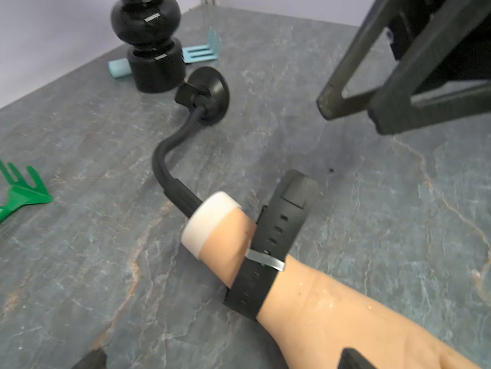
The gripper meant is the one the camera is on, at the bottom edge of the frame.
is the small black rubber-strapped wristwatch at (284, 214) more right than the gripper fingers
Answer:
Yes
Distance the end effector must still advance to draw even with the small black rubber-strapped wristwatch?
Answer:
66 mm
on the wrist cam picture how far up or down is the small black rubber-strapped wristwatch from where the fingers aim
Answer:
Up 24 mm
